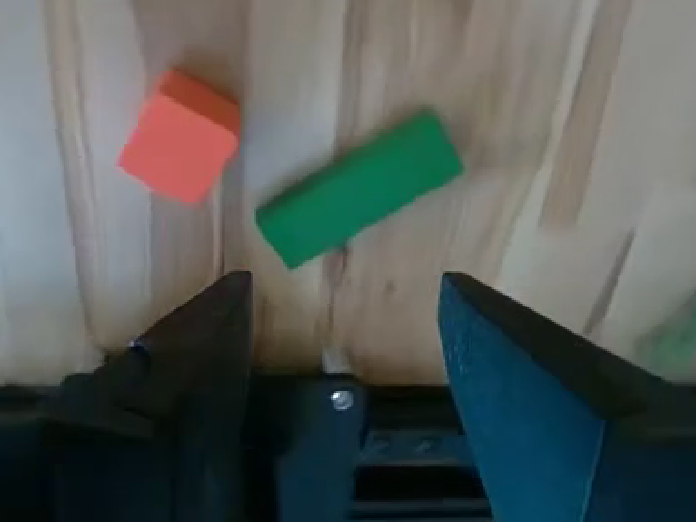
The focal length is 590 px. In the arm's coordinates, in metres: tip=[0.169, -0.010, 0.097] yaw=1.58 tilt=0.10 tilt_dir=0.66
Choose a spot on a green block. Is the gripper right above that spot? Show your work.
Green block: at (404, 164)
Where the gripper would land: (311, 120)
Gap right in the picture ≈ 0.033 m
Gap up in the picture ≈ -0.014 m
Picture right, in the arm's axes = (cos(yaw), sin(yaw)) = (cos(1.58), sin(1.58)) = (-0.009, 1.000)
Picture up, in the arm's axes = (-sin(yaw), cos(yaw)) = (-1.000, -0.009)
Move = gap right × picture right + gap up × picture up = 0.033 × (-0.009, 1.000) + (-0.014) × (-1.000, -0.009) = (0.014, 0.033) m
Goal = tip + move = (0.169, -0.010) + (0.014, 0.033) = (0.183, 0.023) m
Length of the move = √(0.014² + 0.033²) = 0.036 m
Lined up (within 0.02 m)? 0.036 ≥ 0.02, so no
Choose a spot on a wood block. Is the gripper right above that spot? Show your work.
Wood block: at (182, 140)
Where the gripper would land: (311, 120)
Gap right in the picture ≈ -0.043 m
Gap up in the picture ≈ 0.004 m
Picture right, in the arm's axes = (cos(yaw), sin(yaw)) = (cos(1.58), sin(1.58)) = (-0.009, 1.000)
Picture up, in the arm's axes = (-sin(yaw), cos(yaw)) = (-1.000, -0.009)
Move = gap right × picture right + gap up × picture up = -0.043 × (-0.009, 1.000) + 0.004 × (-1.000, -0.009) = (-0.004, -0.043) m
Goal = tip + move = (0.169, -0.010) + (-0.004, -0.043) = (0.165, -0.053) m
Length of the move = √((-0.004)² + (-0.043)²) = 0.043 m
Lined up (within 0.02 m)? 0.043 ≥ 0.02, so no
